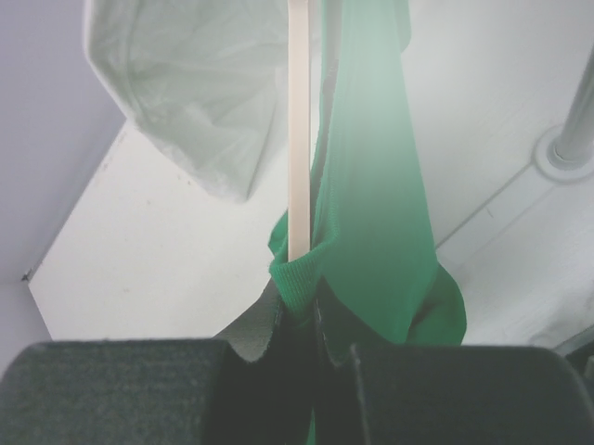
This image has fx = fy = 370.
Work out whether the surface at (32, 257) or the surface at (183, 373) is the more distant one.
the surface at (32, 257)
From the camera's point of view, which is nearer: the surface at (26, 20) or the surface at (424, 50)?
the surface at (424, 50)
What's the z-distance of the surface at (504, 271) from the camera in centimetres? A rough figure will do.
39 cm
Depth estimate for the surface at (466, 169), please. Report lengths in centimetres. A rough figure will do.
41 cm
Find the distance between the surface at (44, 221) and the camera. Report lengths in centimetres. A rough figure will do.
82 cm
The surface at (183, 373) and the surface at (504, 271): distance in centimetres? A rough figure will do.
43 cm
